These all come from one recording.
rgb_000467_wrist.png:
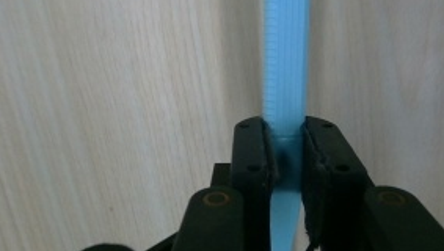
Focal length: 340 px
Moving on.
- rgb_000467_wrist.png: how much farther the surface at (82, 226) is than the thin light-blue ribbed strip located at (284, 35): 6.0 centimeters
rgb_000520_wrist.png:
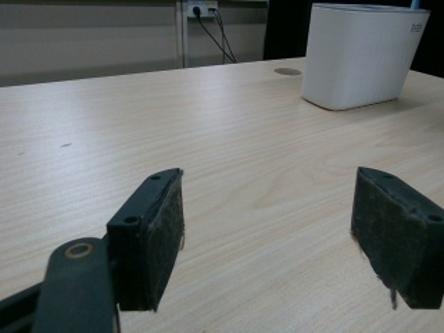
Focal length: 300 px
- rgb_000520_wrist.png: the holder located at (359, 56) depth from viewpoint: 32.0 centimeters
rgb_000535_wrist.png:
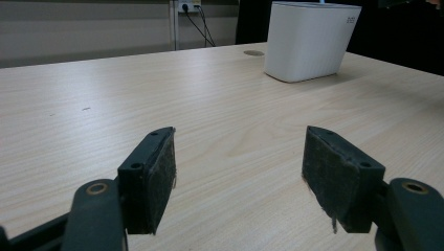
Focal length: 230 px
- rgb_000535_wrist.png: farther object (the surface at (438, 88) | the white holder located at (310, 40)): The surface at (438, 88)
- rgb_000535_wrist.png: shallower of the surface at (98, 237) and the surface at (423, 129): The surface at (98, 237)
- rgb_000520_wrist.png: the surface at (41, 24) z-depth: 127.7 centimeters
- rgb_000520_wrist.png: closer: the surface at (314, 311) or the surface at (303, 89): The surface at (314, 311)
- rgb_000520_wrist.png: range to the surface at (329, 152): 27.1 centimeters
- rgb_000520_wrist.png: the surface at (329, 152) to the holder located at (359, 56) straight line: 13.1 centimeters
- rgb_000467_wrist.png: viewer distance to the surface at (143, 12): 12.0 centimeters
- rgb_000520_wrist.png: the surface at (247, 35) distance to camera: 173.8 centimeters
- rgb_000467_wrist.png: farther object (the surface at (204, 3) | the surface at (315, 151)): The surface at (204, 3)
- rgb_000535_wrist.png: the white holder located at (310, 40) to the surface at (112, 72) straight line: 30.8 centimeters
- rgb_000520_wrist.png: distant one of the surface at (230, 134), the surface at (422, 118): The surface at (422, 118)
